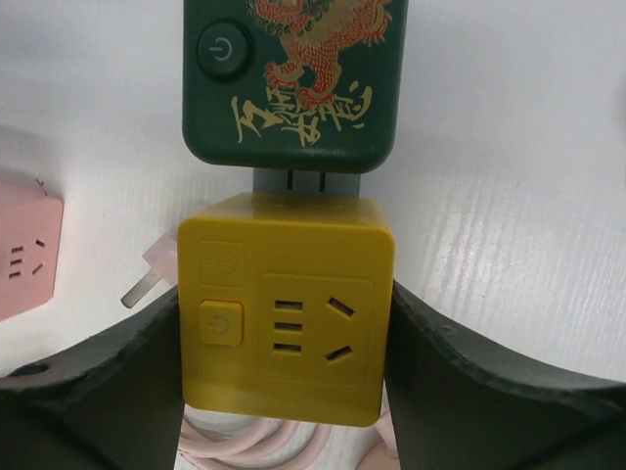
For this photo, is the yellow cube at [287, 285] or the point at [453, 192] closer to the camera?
The yellow cube at [287, 285], by the look of it.
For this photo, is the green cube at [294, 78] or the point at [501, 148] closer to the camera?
The green cube at [294, 78], by the look of it.
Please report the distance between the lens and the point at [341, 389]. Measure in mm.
It's 111mm away.
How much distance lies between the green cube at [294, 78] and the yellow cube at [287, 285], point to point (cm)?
It comes to 5.1cm.
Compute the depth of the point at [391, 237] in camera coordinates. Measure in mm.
Roughly 104mm from the viewpoint.
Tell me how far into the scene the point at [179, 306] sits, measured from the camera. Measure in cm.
About 11.6cm from the camera.
